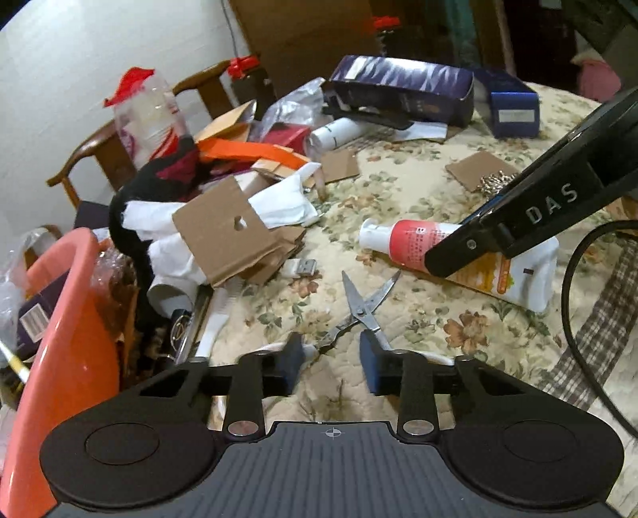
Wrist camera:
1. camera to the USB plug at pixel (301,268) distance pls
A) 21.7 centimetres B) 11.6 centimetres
A) 21.7 centimetres
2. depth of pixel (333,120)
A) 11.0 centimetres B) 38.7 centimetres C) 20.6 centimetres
B) 38.7 centimetres
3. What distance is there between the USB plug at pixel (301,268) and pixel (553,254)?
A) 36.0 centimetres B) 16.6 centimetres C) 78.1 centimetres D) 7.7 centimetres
B) 16.6 centimetres
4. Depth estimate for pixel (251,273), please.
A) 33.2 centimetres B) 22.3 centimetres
B) 22.3 centimetres
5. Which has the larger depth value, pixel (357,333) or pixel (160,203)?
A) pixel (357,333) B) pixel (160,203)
B) pixel (160,203)
